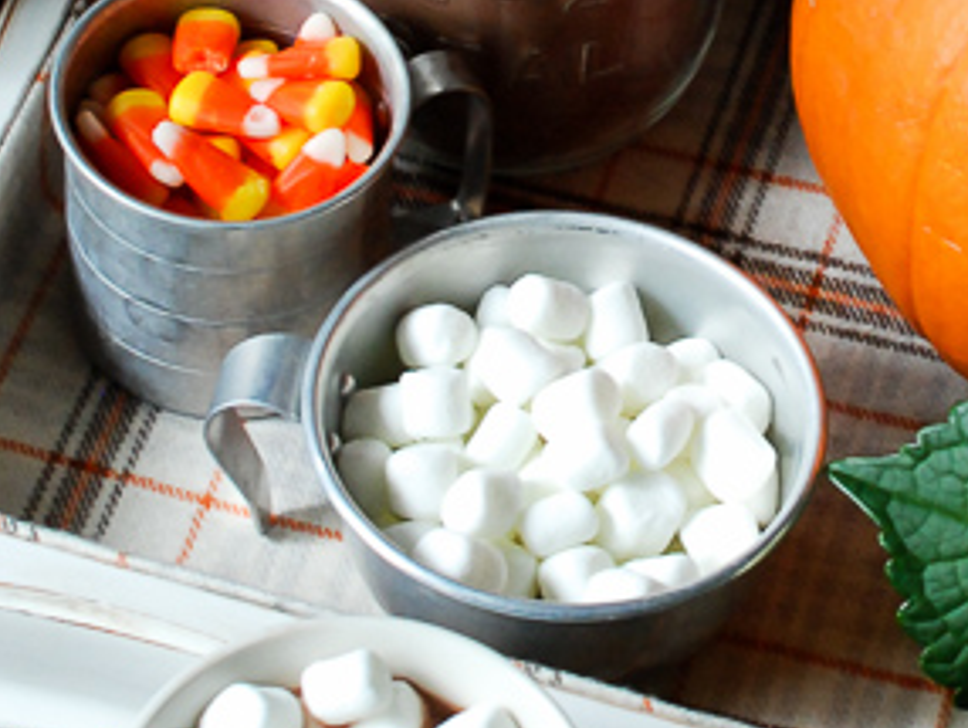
Work out how far the galvanized metal cup @ column 465, row 269 is from the camera's viewpoint. -> 82.7 cm
Straight-line distance, pixel column 448, row 512 to the galvanized metal cup @ column 465, row 269? -> 6.5 cm
How much distance separates the camera from pixel column 248, row 296? -> 82.5 cm
Where along the depth axis is pixel column 448, row 512, counting from the camera? -> 77.9 cm
Checking: how far is pixel column 248, row 296 from pixel column 49, row 336? -> 5.9 cm
